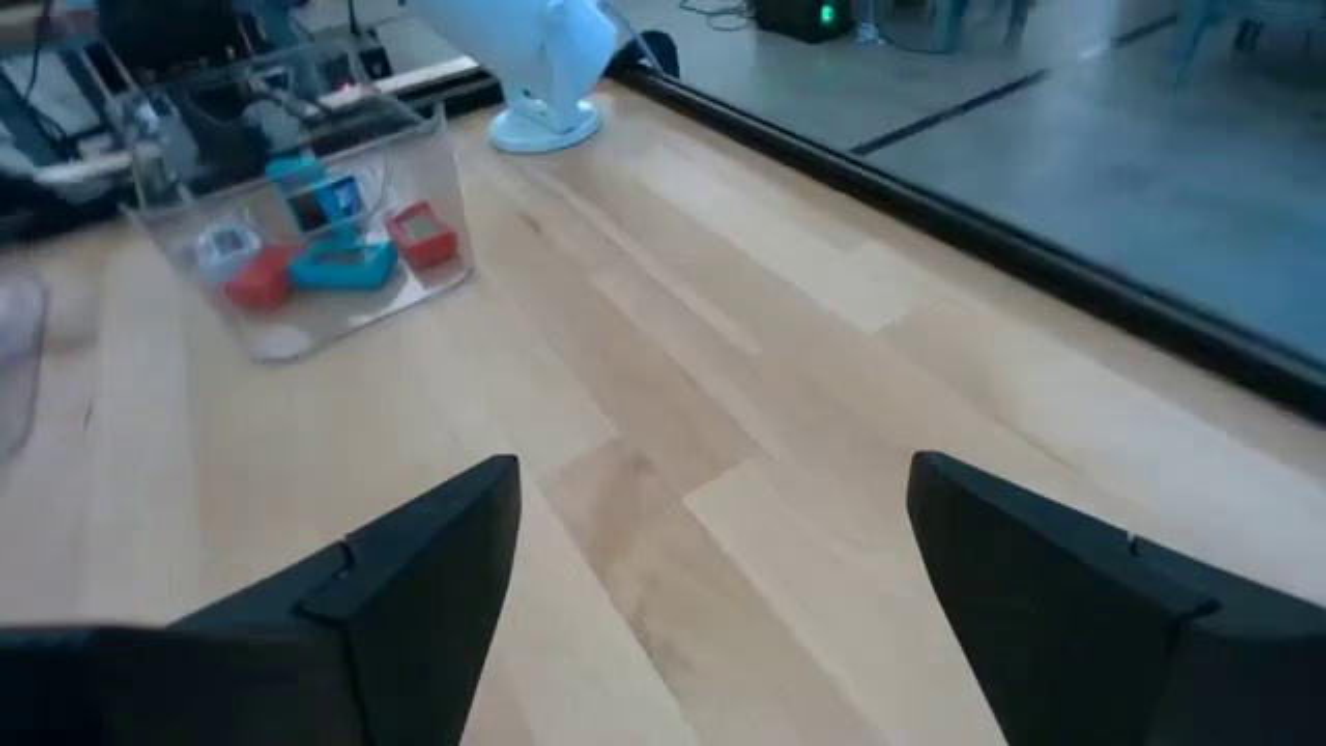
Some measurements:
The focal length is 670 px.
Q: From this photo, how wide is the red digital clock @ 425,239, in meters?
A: 0.03 meters
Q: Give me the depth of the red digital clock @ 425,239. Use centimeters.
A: 44 centimeters
